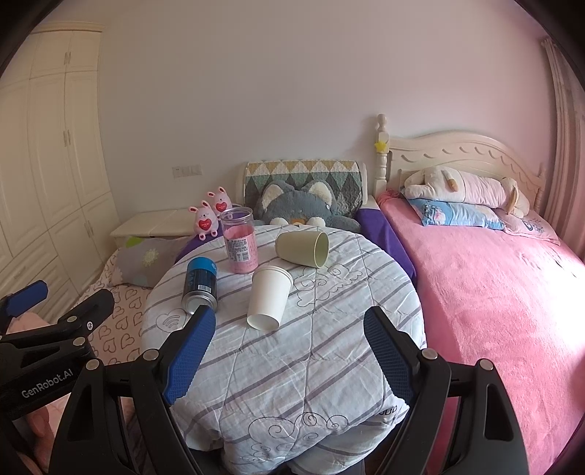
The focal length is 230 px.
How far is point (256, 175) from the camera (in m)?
1.257
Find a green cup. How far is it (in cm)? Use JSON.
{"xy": [302, 249], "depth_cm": 47.2}
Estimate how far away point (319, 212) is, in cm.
112.1
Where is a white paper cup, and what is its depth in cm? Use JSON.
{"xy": [270, 298], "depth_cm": 35.1}
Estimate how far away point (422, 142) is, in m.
1.111
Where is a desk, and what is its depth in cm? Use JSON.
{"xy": [329, 365], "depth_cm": 28.8}
